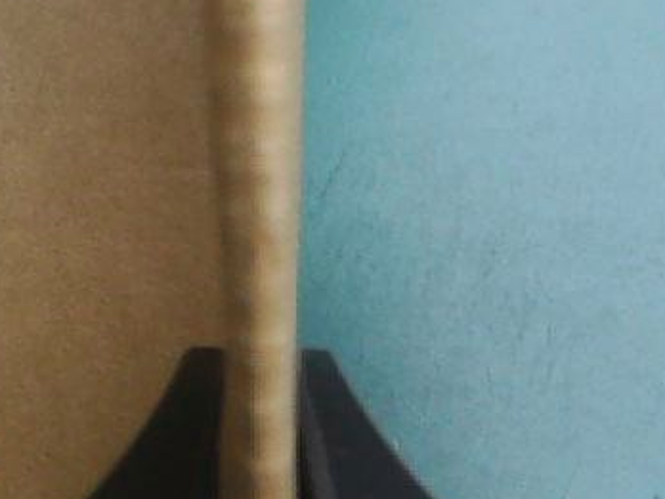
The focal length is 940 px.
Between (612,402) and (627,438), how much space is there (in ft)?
0.05

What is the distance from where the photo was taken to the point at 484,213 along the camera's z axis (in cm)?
43.1

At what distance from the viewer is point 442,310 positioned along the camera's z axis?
0.42 m

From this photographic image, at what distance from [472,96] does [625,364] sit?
5.30 inches

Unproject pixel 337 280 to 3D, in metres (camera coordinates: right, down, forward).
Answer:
(0.002, 0.014, 0.427)

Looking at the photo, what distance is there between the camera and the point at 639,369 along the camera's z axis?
0.41 m

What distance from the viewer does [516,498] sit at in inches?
15.80

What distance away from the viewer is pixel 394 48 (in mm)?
452

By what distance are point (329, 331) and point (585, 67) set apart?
0.17m

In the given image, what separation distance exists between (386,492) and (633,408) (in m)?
0.34

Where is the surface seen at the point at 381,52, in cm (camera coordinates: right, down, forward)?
(2.4, -9.5, 45.2)

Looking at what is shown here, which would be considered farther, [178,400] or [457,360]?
[457,360]

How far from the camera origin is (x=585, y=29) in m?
0.45

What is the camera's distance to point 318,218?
433 mm

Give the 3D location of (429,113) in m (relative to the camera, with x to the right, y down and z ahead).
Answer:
(0.045, -0.064, 0.444)

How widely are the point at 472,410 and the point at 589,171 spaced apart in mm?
119

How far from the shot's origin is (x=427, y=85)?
44.7 centimetres

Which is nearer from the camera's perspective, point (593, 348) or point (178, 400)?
point (178, 400)

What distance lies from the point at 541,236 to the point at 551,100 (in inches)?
2.56

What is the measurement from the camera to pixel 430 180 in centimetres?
43.6
